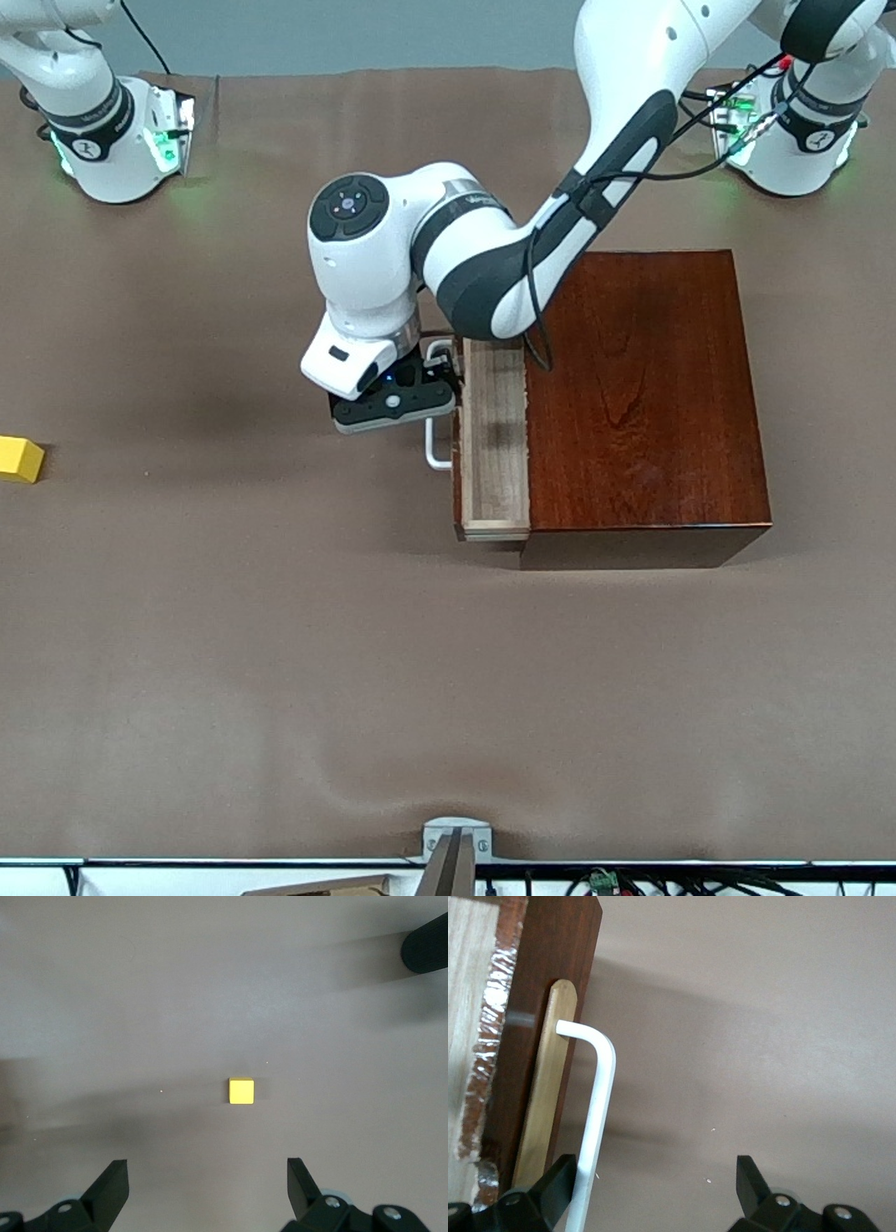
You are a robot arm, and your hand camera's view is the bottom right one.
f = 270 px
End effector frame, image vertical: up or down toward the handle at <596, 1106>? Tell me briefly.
Up, in the camera frame.
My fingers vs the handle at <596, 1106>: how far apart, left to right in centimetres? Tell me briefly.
From here, 2.8 centimeters left.
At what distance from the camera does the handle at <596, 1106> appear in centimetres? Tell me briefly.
13.4 centimeters from the camera.
